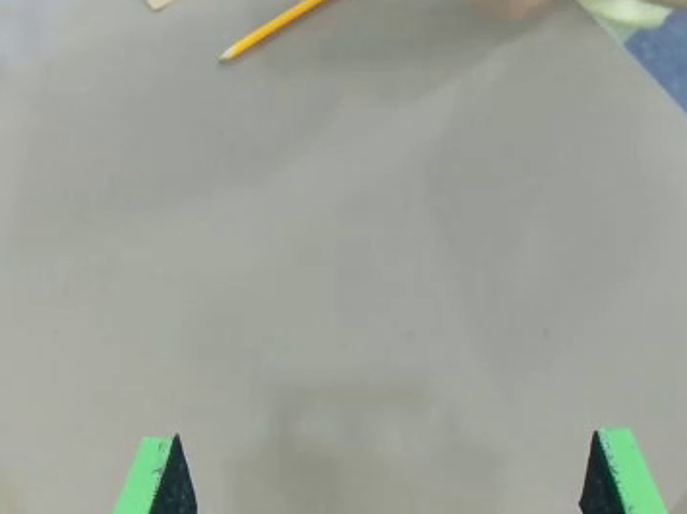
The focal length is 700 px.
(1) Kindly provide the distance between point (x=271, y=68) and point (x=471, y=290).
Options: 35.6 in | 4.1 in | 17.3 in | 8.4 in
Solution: 8.4 in
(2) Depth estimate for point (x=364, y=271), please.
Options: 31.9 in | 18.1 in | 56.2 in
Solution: 18.1 in
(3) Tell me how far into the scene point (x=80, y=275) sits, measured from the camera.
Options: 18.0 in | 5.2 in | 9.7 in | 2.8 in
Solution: 18.0 in
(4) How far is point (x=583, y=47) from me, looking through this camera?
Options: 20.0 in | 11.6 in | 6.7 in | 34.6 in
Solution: 20.0 in
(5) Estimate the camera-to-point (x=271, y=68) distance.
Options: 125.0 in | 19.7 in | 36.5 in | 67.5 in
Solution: 19.7 in
